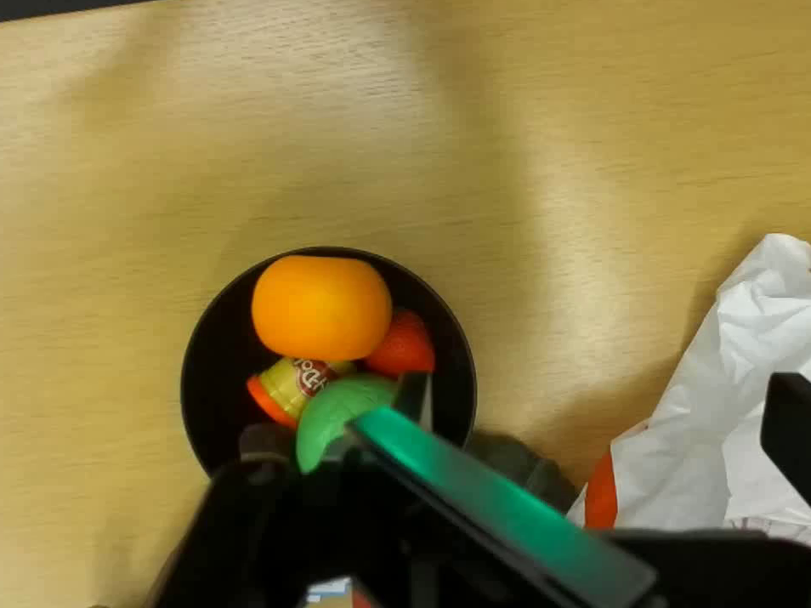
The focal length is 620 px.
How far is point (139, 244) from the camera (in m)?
0.421
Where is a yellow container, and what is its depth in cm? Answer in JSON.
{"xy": [296, 382], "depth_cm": 38.3}
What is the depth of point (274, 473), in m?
0.102
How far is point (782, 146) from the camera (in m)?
0.423
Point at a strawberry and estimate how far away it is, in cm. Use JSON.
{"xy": [403, 344], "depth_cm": 39.1}
